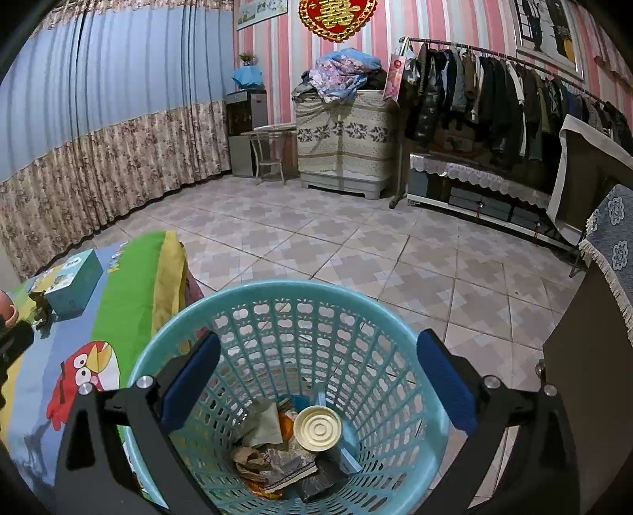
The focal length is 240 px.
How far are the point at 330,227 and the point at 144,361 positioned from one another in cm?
138.4

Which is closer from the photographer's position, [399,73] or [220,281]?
[220,281]

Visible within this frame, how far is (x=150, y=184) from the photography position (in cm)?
203.0

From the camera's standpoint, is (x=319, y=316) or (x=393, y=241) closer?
(x=319, y=316)

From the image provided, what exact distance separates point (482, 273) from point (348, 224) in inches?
33.95

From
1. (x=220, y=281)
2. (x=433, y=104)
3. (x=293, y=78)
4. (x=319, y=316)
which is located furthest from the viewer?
(x=293, y=78)

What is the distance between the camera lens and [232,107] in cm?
226.5

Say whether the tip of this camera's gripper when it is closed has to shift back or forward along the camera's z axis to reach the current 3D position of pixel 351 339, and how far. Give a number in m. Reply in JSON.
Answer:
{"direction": "forward", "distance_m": 0.123}

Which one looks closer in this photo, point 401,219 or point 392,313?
point 392,313

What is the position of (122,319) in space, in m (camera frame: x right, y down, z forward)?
(-0.237, 0.072, 0.220)

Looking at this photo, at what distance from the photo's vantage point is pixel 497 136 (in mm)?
1093

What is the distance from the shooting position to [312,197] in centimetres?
193.9

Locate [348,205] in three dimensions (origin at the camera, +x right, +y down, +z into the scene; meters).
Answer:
(0.229, -0.406, 1.776)

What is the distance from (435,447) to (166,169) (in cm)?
287.2

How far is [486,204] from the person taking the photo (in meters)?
1.453

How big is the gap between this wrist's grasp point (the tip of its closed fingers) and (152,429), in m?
0.099

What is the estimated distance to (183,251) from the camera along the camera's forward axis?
0.443 meters

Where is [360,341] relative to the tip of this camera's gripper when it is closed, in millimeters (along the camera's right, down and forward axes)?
(46, 54, 129)

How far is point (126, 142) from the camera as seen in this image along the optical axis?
1612 millimetres

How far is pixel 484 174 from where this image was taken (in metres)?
1.362

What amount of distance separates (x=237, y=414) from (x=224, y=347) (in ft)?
0.427

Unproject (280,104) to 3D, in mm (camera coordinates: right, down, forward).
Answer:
(-408, -1730, 2291)

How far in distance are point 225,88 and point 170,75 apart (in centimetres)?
77.0

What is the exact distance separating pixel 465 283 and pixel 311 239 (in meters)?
0.849

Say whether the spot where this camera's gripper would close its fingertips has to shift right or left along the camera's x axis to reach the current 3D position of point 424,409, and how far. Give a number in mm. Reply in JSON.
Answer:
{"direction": "right", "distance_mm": 82}

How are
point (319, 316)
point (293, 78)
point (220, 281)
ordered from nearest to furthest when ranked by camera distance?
point (319, 316) < point (220, 281) < point (293, 78)

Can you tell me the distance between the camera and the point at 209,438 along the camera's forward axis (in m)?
0.214
